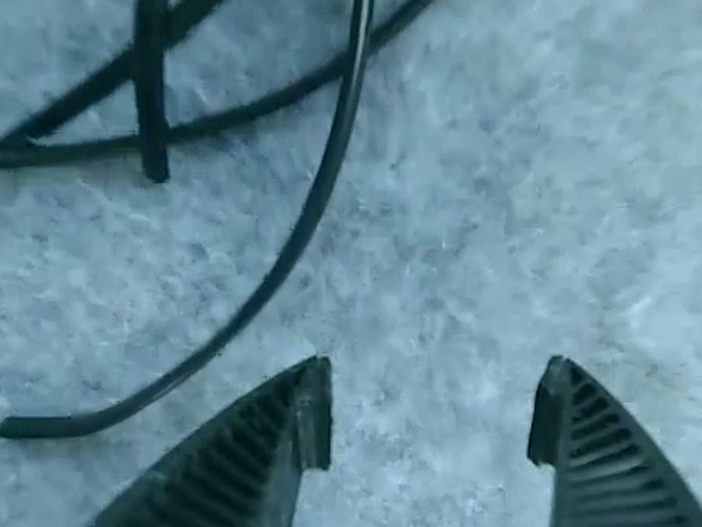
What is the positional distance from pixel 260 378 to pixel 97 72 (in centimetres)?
6.7

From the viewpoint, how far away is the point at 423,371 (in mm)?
145

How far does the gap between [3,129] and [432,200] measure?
3.39 inches

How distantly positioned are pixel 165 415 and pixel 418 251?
6.3cm

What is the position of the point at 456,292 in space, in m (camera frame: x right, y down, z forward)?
(0.022, 0.006, 0.143)

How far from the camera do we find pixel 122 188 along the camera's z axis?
141 mm

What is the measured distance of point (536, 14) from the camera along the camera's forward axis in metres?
0.137

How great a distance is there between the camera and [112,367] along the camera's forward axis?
14.5 centimetres

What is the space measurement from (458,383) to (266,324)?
0.042 metres

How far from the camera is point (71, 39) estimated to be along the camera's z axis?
0.138 metres

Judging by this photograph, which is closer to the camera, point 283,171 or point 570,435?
point 570,435

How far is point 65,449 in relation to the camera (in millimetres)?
147

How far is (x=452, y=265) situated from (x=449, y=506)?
2.02 inches

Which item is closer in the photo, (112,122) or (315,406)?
(315,406)

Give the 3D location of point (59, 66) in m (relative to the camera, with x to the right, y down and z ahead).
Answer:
(-0.057, -0.039, 0.139)

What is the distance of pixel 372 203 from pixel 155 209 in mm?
44

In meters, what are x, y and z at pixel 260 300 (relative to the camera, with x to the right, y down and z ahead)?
(-0.018, 0.008, 0.143)

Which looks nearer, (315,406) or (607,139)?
(315,406)

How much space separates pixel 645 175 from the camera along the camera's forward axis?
13.9 centimetres

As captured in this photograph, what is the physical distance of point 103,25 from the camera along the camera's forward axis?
0.452 ft

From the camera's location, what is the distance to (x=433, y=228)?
142 mm
